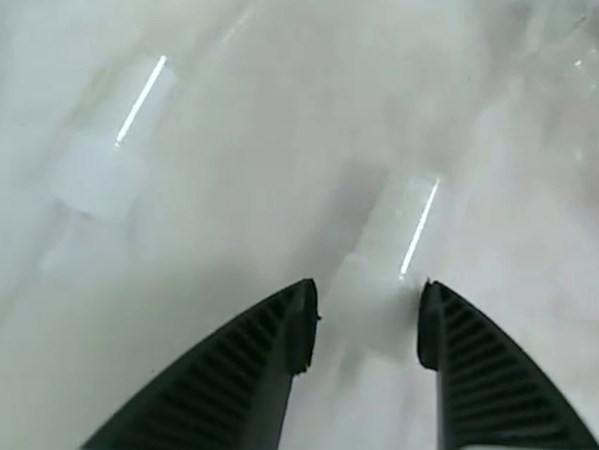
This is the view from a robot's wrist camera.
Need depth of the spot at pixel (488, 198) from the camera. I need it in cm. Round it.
16 cm or so.

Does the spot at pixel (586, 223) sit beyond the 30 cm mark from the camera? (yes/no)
no

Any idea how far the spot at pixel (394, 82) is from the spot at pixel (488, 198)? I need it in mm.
Straight line: 42 mm.

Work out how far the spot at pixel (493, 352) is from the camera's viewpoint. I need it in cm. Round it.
I'd say 10 cm.

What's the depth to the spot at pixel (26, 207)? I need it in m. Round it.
0.17 m.

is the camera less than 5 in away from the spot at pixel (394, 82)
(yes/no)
no

